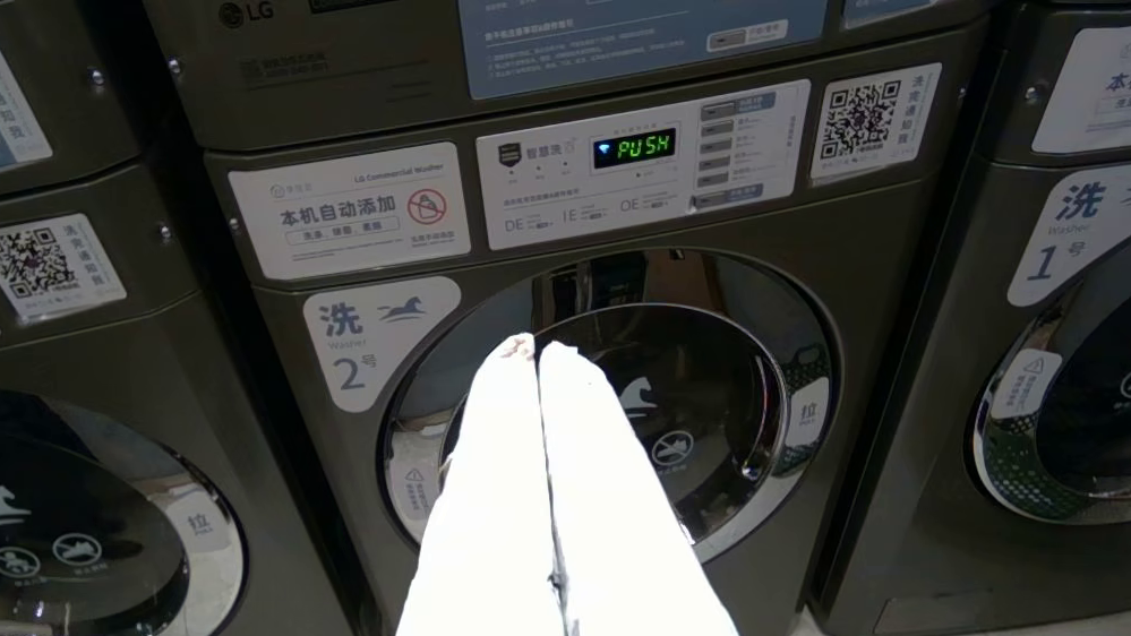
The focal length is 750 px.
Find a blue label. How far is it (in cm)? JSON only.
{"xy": [545, 43], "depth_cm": 55.2}
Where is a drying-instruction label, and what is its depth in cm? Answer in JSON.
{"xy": [349, 213], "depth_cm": 63.3}
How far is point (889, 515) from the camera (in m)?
1.020
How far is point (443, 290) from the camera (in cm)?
69.2
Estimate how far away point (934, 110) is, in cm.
64.4
